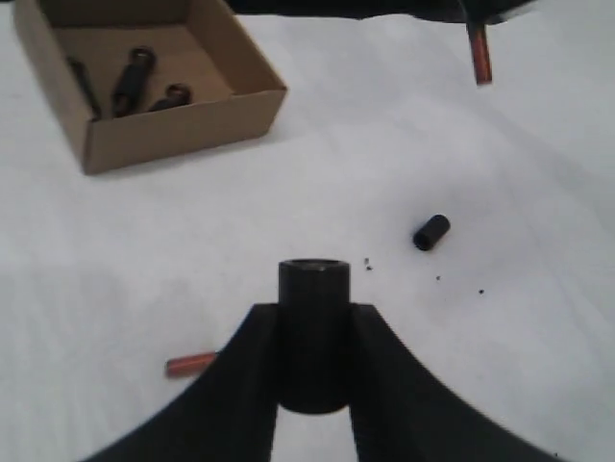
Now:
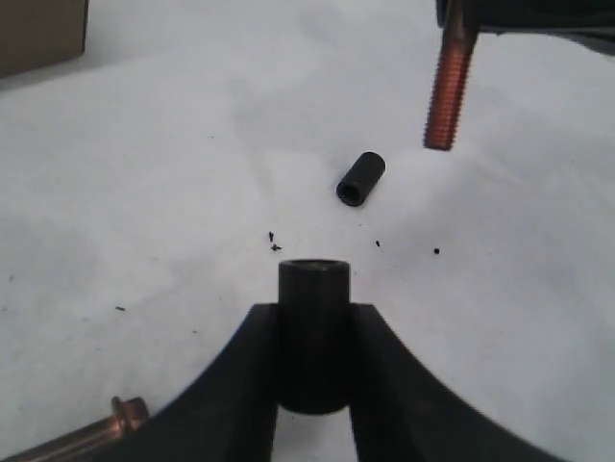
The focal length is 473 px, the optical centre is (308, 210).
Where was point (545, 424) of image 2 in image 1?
[547, 423]
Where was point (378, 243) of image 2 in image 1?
[438, 278]
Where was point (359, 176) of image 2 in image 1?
[430, 230]
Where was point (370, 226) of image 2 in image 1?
[434, 266]
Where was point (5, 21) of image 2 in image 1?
[238, 114]
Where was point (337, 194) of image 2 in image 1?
[413, 241]
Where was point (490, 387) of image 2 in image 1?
[508, 388]
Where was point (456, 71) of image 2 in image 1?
moved
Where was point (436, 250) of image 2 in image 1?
[481, 291]
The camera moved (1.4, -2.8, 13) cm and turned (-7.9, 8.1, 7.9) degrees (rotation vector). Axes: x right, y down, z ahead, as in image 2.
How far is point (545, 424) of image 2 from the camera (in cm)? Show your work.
In image 1: (547, 423)
Lens distortion: small
Corrected for the turn = (547, 423) rotated by (7.9, -8.1, -7.9) degrees = (479, 312)
Shift in y = 312 - 424 = -112 px
Pixels from centre = 312 - 210 = 102 px
Depth = (focal length * move down - pixels from centre * move ahead) / shift = (473 * (-2.8) - 102 * 13) / (-112) = (-1324.4 - 1326) / (-112) = -2650.4 / (-112) = 23.7 cm
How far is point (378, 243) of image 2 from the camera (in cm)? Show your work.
In image 1: (438, 278)
Lens distortion: small
Corrected for the turn = (438, 278) rotated by (7.9, -8.1, -7.9) degrees = (371, 198)
Shift in y = 198 - 243 = -45 px
Pixels from centre = 198 - 210 = -12 px
Depth = (focal length * move down - pixels from centre * move ahead) / shift = (473 * (-2.8) - (-12) * 13) / (-45) = (-1324.4 - (-156)) / (-45) = -1168.4 / (-45) = 26.0 cm
